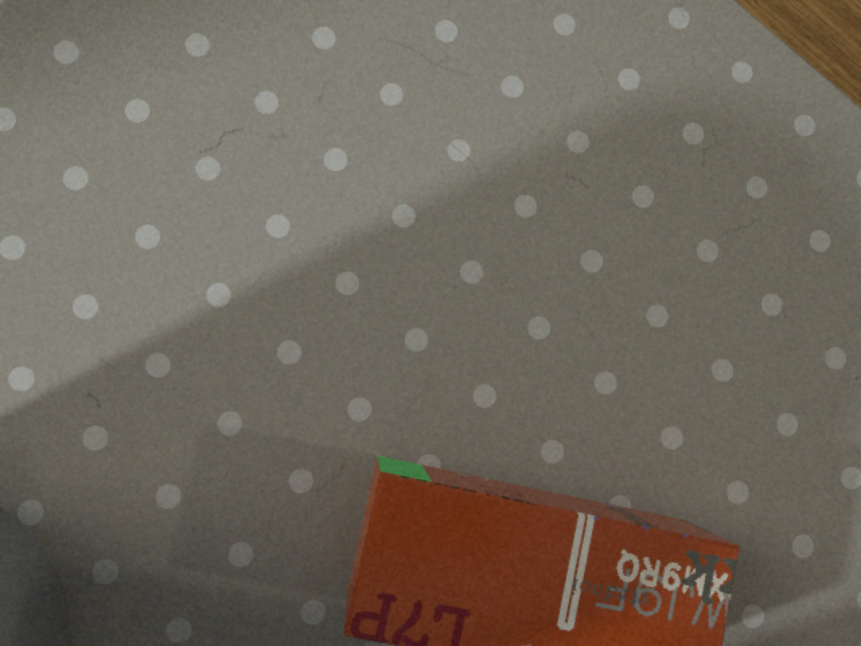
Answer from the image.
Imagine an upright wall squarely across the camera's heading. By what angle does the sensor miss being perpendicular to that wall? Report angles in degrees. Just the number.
7

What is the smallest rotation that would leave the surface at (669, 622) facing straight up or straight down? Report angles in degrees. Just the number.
0

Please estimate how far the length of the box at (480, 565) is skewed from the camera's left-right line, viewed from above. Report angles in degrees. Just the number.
12

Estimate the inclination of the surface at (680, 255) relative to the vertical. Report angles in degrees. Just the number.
90

